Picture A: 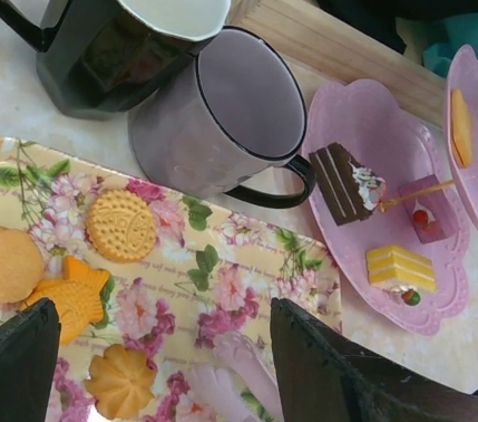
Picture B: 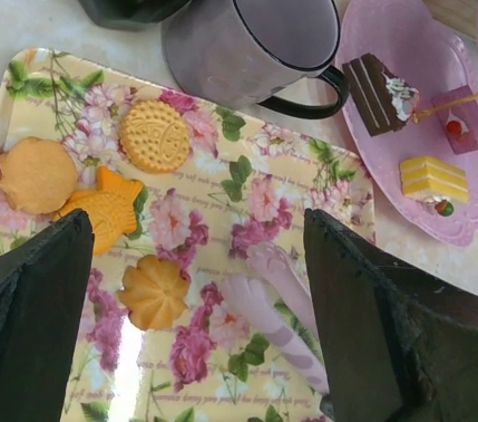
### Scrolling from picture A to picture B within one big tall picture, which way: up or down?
down

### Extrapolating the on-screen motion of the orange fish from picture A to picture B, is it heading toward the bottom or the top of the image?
the top

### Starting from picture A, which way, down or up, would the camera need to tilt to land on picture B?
down

